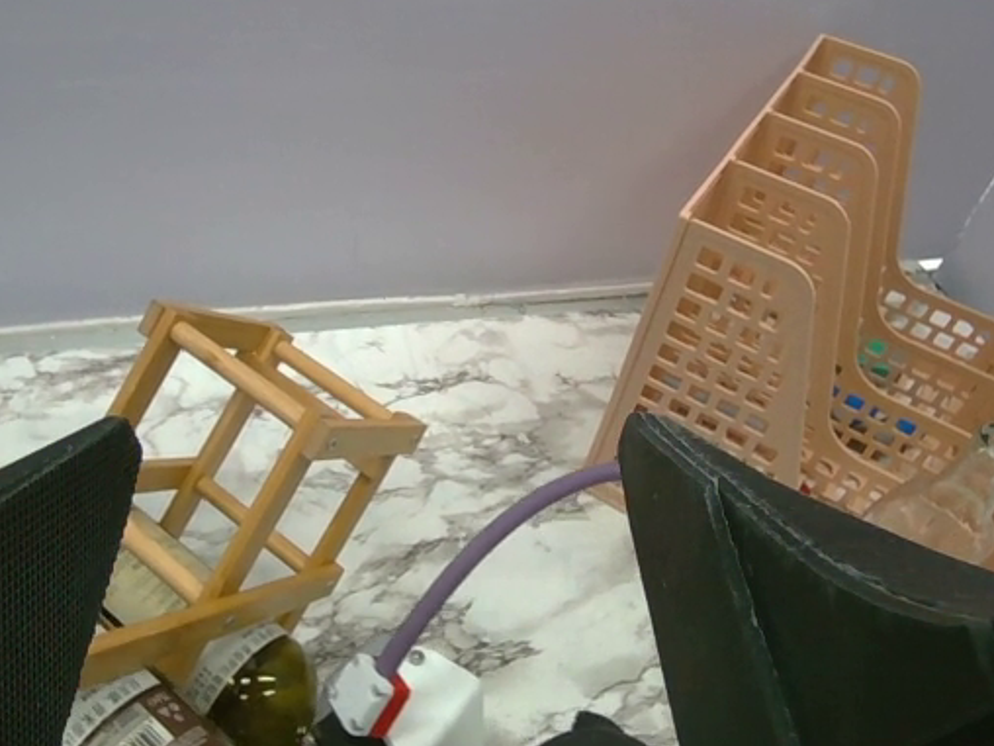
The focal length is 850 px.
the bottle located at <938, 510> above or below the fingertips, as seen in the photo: Below
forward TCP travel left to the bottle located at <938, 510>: 13 centimeters
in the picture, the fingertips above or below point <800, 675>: Above
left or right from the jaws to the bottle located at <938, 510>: Right
